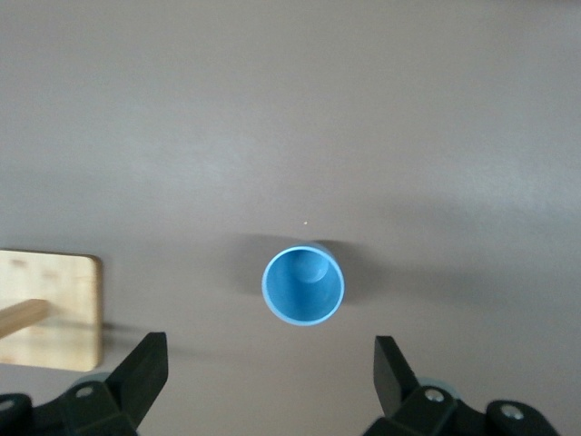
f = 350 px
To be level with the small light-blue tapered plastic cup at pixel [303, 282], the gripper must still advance 0.278 meters.
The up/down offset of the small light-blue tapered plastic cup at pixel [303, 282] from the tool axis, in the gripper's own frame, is 0.038 meters down.
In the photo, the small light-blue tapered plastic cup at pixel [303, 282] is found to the right of the gripper.
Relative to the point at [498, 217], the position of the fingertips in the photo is lower.
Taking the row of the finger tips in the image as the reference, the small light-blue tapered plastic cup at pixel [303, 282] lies above it.
